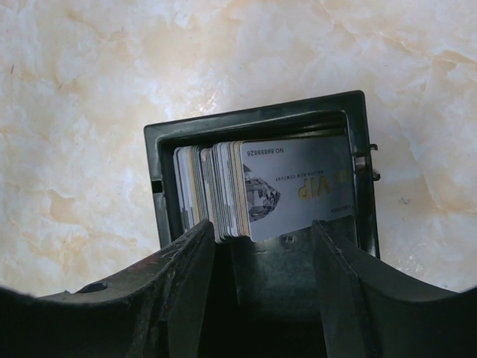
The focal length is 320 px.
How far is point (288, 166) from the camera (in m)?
0.189
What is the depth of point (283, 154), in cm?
18.7
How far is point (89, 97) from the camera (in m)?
0.276
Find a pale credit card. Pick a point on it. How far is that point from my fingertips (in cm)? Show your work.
Where the fingertips would meet: at (263, 225), depth: about 14.9 cm
Pale credit card: at (297, 169), depth: about 19.2 cm
Ahead = object depth - fingertip depth = 19.2 - 14.9 = 4.3 cm
Right of the fingertips: about 1.9 cm
Down from the fingertips: about -2.7 cm
Total distance = sqrt(ahead^2 + right^2 + down^2) = sqrt(4.3^2 + 1.9^2 + (-2.7)^2) = 5.4 cm
